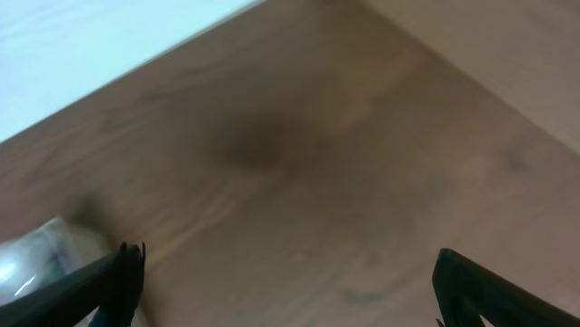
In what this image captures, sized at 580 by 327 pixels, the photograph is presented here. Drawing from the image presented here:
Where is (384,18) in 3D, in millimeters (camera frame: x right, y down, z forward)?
(187, -287, 583)

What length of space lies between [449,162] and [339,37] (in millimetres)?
306

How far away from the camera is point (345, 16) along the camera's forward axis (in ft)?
1.94

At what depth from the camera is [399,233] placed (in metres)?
0.41

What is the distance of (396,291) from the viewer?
1.236ft

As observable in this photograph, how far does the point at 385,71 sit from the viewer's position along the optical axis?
1.725ft

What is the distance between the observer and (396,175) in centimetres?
44.1

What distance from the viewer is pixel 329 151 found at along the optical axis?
1.522ft

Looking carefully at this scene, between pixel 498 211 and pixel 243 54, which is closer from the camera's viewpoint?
pixel 498 211

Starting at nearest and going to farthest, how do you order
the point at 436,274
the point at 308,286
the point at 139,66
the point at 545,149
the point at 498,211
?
the point at 436,274, the point at 308,286, the point at 498,211, the point at 545,149, the point at 139,66

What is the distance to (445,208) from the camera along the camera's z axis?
0.42 meters

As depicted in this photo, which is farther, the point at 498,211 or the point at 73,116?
the point at 73,116

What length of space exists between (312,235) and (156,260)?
219mm

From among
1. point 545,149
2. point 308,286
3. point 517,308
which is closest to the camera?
point 517,308

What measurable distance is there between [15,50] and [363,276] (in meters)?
0.57

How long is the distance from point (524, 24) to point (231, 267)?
53.0cm

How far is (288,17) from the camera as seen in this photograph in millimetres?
596

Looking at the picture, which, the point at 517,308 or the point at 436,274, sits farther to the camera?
the point at 436,274

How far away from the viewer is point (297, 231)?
41.4cm

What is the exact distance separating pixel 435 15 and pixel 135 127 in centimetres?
54.9

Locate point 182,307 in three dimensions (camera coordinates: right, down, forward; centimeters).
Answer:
(-14.0, 18.7, 38.1)

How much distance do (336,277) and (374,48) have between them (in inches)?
16.12

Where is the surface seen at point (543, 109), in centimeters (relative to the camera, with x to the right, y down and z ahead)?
(39.3, -8.3, 45.6)
